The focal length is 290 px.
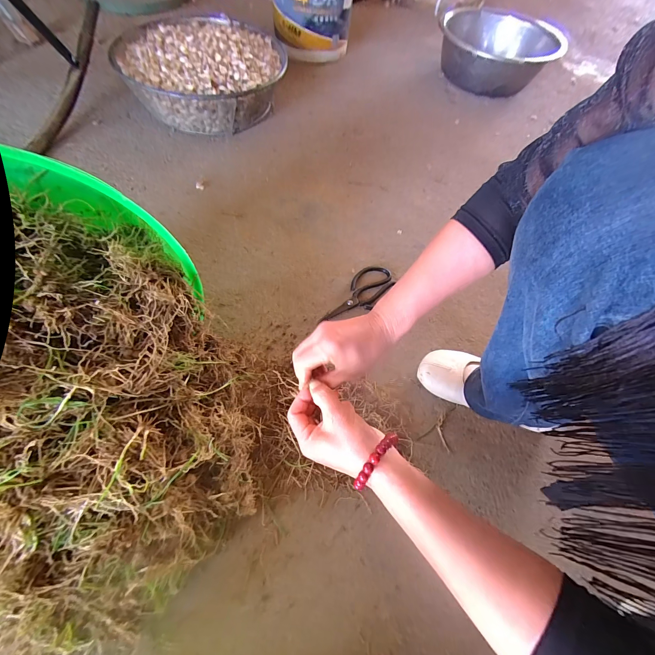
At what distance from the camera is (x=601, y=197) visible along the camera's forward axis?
15.7cm

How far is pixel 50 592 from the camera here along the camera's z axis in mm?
308

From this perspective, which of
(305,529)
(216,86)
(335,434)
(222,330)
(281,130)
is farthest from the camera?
(281,130)

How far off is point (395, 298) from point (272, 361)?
0.871 feet

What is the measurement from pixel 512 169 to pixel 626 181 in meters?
0.168

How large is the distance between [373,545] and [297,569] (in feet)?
0.356

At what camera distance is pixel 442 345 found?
55.8 cm

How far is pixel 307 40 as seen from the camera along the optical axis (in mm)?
1039

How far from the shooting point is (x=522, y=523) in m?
0.422

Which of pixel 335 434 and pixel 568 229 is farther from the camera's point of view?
pixel 335 434

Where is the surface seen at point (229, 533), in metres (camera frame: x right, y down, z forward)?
(-0.128, 0.270, 0.385)

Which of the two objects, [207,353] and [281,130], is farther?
[281,130]

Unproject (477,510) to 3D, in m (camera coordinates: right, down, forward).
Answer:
(0.214, 0.262, 0.424)

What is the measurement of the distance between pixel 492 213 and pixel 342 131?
757 millimetres

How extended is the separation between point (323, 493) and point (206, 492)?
0.165 meters

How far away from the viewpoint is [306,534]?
407 millimetres

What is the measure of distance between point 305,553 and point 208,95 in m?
0.953

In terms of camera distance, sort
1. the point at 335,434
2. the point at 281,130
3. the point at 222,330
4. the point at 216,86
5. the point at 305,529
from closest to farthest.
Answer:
1. the point at 335,434
2. the point at 305,529
3. the point at 222,330
4. the point at 216,86
5. the point at 281,130

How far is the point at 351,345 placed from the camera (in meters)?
0.317

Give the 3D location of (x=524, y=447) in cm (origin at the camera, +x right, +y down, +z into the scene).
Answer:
(31.5, 19.3, 47.4)

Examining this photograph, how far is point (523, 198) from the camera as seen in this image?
27.6 centimetres

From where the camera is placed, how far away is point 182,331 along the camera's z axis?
0.412 m
